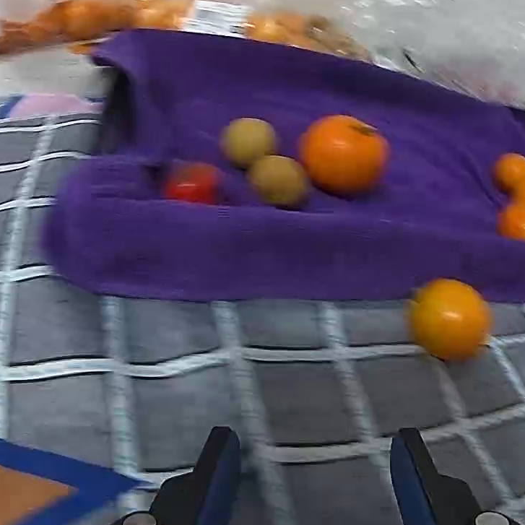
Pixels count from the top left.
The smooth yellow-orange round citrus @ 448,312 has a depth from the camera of 16.7 centimeters.
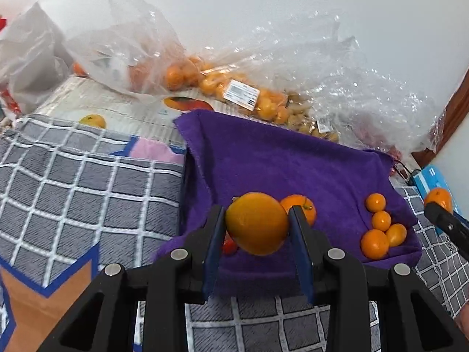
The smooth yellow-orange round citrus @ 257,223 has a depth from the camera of 10.4 centimeters.
